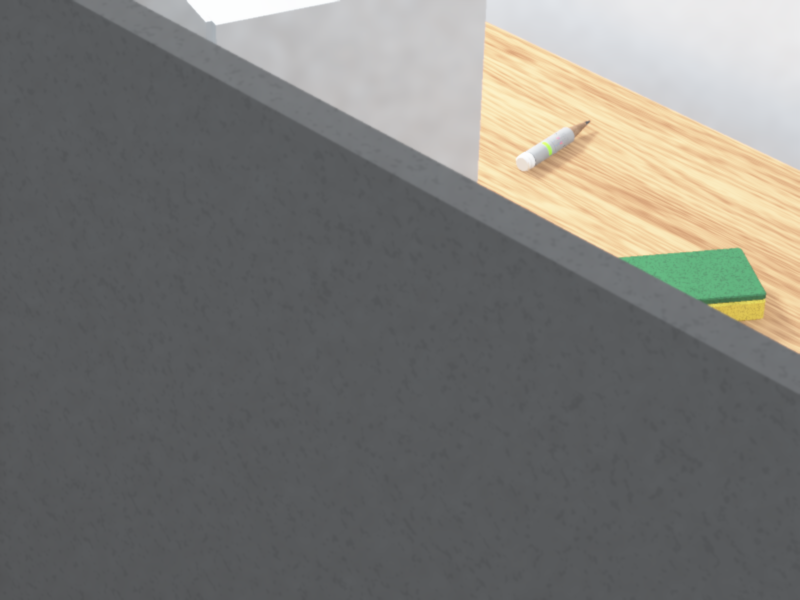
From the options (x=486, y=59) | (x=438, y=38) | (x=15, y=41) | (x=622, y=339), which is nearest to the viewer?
(x=622, y=339)

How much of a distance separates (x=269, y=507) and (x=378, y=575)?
0.073 metres

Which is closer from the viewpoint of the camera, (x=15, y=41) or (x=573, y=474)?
(x=573, y=474)

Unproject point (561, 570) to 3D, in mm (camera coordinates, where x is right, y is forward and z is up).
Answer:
(65, 987, -110)

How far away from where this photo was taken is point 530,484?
3.215 feet

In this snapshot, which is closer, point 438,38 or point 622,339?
point 622,339

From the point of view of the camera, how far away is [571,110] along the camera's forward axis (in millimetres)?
2208

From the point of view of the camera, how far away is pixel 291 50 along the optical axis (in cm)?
142.3

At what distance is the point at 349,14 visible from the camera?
142.8 centimetres

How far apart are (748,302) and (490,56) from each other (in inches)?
18.75

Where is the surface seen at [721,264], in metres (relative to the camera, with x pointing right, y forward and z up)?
(0.258, 1.952, 0.028)

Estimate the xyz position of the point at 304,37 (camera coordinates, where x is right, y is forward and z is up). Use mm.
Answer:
(-56, 1422, 153)

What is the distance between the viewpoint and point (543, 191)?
6.853 ft

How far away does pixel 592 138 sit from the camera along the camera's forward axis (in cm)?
216.7

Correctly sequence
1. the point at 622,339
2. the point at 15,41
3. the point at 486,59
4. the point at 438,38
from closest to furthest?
the point at 622,339, the point at 15,41, the point at 438,38, the point at 486,59

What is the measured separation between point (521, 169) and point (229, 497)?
100.2 cm

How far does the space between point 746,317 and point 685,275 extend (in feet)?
0.192

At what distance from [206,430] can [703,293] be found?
842 millimetres

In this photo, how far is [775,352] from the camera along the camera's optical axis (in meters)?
0.871

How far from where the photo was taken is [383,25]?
1.443 m

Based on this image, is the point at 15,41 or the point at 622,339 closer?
the point at 622,339

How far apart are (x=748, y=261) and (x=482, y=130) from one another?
322 millimetres

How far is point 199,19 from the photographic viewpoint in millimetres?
1403
